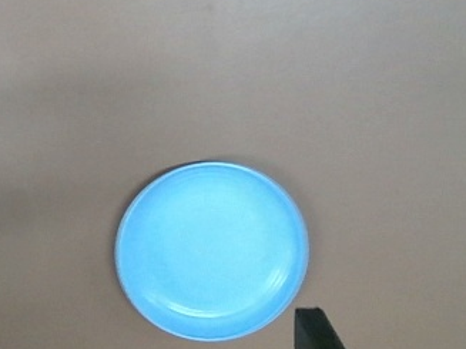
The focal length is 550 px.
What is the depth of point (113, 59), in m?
0.56
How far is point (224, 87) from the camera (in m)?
0.57
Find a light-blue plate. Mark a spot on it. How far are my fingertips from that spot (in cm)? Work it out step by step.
Where the fingertips would meet: at (132, 318), depth ≈ 16.4 cm
Light-blue plate: at (211, 247), depth ≈ 58.5 cm
Forward = object depth − fingertip depth = 58.5 − 16.4 = 42.1 cm
Right of the fingertips ≈ 5.6 cm
Down from the fingertips ≈ 7.8 cm
Distance = √(forward² + right² + down²) = √(42.1² + 5.6² + 7.8²) = 43.2 cm
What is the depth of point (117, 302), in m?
0.60
